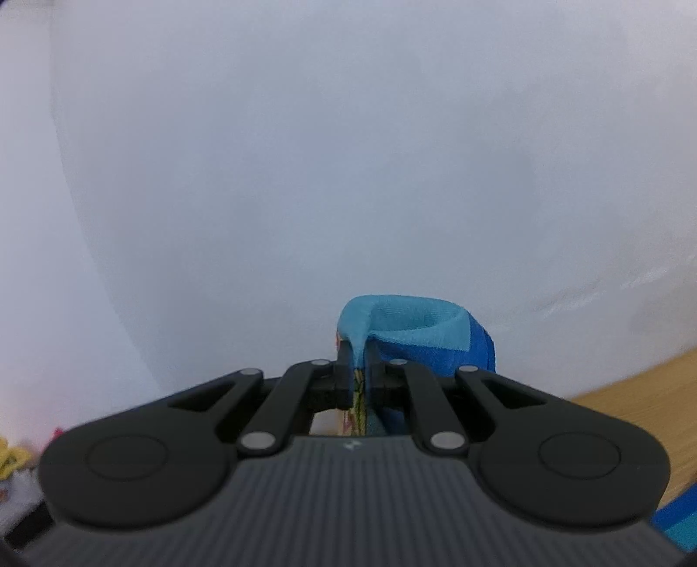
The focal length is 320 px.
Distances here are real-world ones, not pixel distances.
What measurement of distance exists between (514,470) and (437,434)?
0.73 inches

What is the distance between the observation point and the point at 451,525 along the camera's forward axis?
0.135 feet

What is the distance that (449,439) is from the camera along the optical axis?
6.1 centimetres

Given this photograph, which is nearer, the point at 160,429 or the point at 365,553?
the point at 365,553

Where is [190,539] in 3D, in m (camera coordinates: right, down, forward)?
(-0.026, 0.038, 0.036)

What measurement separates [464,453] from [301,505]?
3.4 cm

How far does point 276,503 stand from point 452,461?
0.111 feet

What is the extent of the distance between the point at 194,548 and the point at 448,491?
44mm

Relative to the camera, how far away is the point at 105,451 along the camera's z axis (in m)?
0.05

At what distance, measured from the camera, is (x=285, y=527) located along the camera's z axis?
4.1 cm

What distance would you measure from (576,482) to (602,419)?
0.02 m

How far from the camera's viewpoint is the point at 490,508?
0.04m

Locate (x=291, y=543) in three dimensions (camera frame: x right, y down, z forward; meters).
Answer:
(-0.010, 0.037, 0.039)

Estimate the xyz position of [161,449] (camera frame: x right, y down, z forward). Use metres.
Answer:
(-0.040, 0.031, 0.053)

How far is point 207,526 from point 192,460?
0.053ft

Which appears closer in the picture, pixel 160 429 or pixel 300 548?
pixel 300 548

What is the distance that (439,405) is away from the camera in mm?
74

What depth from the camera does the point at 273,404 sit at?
7.6 cm

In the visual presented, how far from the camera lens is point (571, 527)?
0.04 metres

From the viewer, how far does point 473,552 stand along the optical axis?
0.04m
